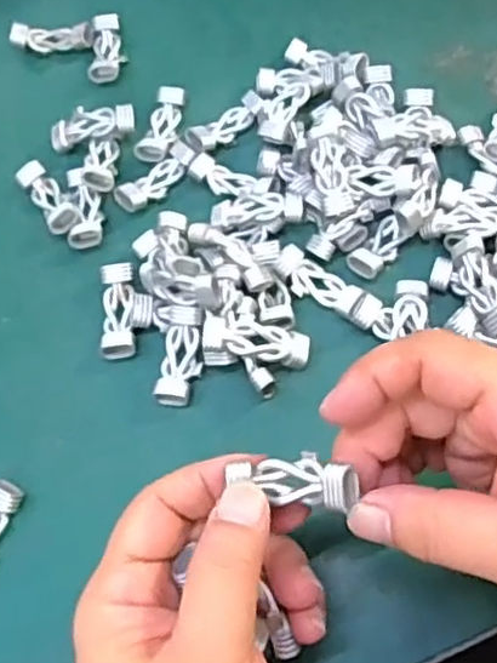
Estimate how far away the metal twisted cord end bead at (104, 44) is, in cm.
41.1
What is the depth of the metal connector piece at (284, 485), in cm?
24.0
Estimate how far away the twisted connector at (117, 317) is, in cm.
33.7
